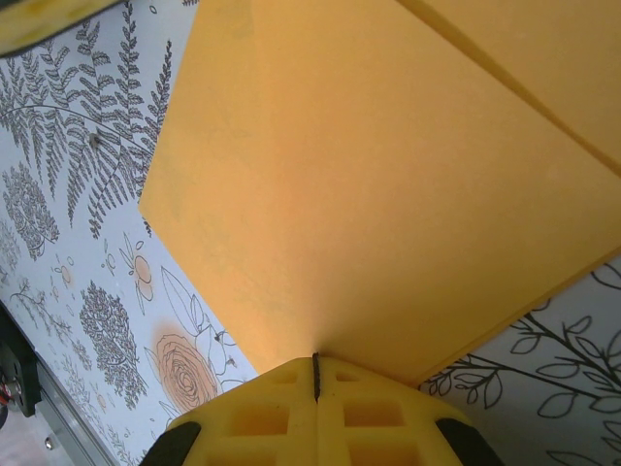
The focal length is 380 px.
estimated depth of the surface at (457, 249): 6.5 centimeters
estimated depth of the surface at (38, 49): 14.6 centimeters
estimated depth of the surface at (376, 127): 6.8 centimeters
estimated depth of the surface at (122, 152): 12.6 centimeters
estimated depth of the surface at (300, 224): 8.6 centimeters
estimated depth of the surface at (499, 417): 6.8 centimeters
